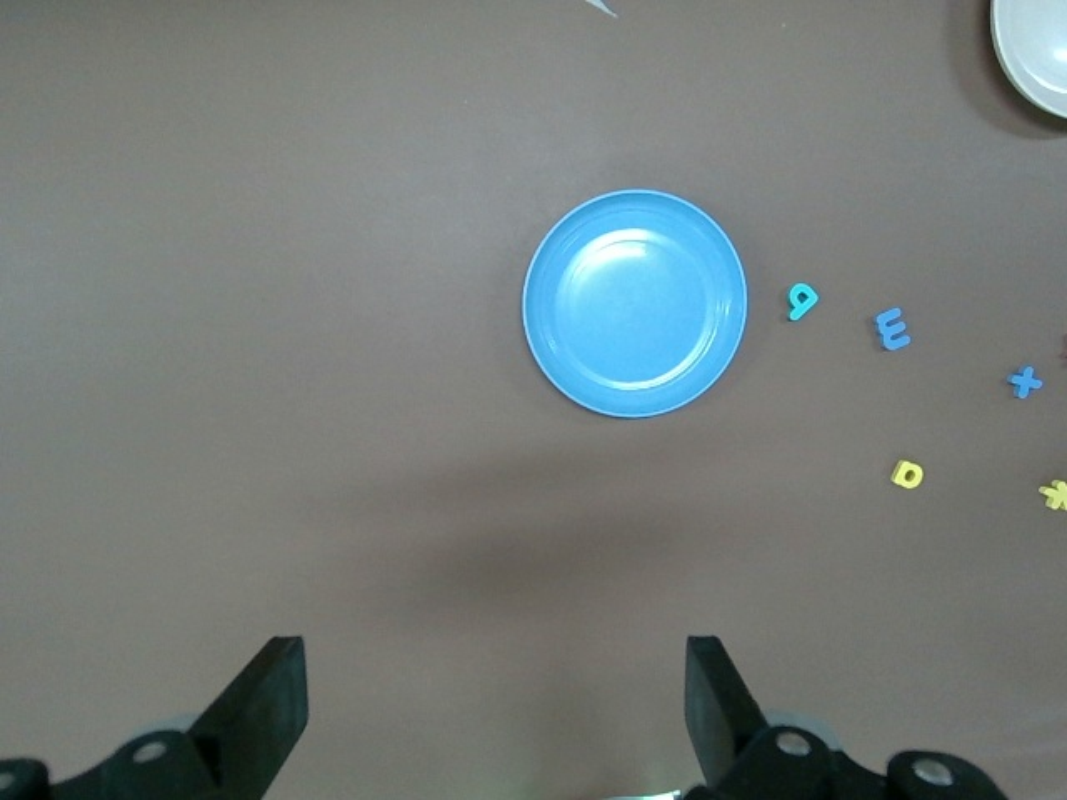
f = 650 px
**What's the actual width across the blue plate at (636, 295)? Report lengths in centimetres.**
approx. 19.5 centimetres

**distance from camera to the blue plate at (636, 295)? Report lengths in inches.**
approx. 22.8 inches

